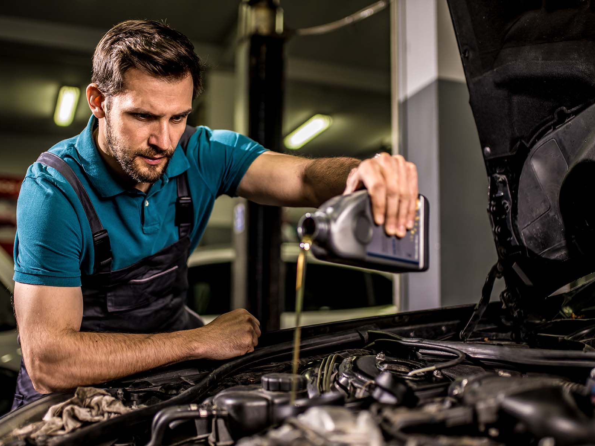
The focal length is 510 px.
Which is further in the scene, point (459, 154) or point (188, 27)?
point (188, 27)

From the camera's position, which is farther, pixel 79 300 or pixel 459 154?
pixel 459 154

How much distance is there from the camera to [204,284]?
393 centimetres

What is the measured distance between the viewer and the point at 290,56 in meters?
6.32

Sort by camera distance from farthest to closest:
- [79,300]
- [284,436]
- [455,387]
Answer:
1. [79,300]
2. [455,387]
3. [284,436]

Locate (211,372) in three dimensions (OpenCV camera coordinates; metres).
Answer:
(-0.19, 0.33, 1.13)

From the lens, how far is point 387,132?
28.0ft

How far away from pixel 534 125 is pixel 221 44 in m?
5.24

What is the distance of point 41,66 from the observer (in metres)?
5.86

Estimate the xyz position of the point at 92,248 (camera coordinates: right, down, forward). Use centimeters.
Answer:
(-58, 7, 142)

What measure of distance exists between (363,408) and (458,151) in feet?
7.67

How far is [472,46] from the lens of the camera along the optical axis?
129cm

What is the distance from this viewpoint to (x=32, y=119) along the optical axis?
25.2ft

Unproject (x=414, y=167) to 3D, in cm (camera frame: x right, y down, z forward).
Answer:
(24, -12, 107)

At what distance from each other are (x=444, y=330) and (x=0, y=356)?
81.7 inches

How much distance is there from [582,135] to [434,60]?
5.92 feet

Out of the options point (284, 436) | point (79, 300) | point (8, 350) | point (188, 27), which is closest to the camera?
point (284, 436)

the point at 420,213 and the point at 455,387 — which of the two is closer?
the point at 455,387

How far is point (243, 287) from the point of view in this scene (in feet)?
11.6

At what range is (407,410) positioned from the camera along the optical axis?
675mm

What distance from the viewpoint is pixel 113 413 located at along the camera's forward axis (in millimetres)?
945

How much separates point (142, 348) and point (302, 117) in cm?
681

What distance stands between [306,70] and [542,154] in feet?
17.9
